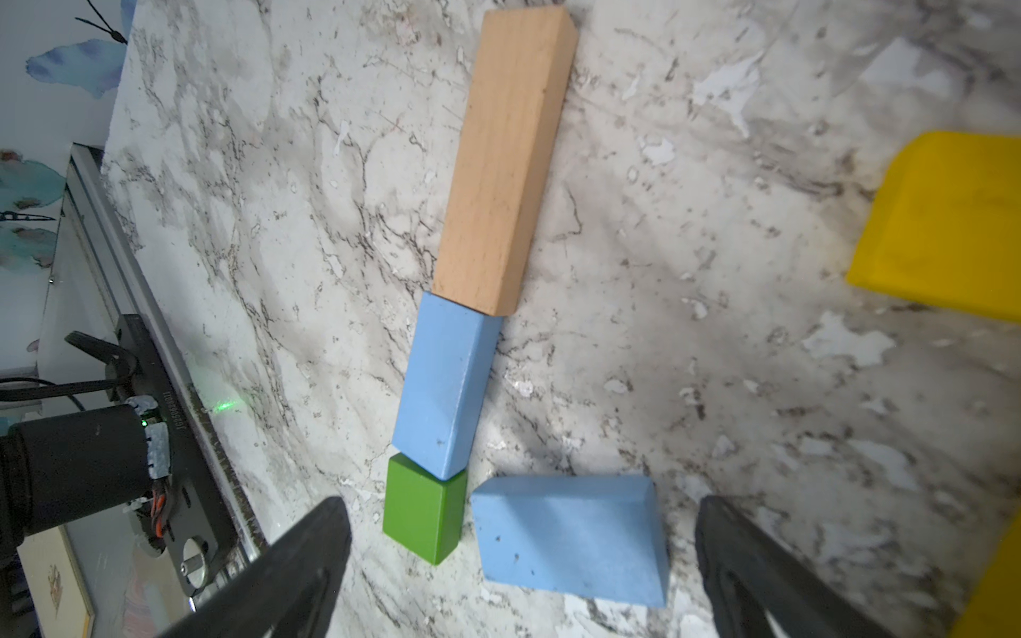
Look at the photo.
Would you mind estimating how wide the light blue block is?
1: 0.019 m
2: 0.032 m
2: 0.032 m

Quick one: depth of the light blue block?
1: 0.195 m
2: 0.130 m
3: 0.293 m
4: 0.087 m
2: 0.130 m

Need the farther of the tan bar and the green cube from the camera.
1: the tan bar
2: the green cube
2: the green cube

